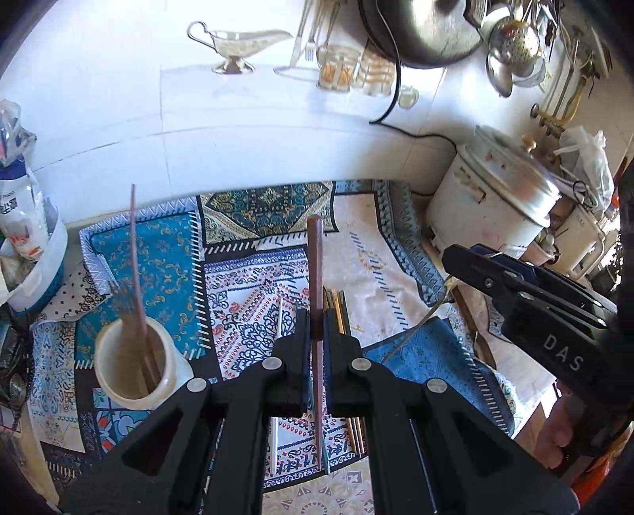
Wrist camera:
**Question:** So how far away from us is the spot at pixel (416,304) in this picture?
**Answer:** 0.371 meters

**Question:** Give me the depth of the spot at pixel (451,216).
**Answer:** 0.418 meters

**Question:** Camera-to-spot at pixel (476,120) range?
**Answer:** 0.400 meters

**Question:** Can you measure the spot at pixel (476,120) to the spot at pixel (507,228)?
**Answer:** 0.269 meters

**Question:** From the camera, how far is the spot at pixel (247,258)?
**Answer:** 0.363 meters

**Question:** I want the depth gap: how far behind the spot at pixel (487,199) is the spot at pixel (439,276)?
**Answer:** 0.101 meters

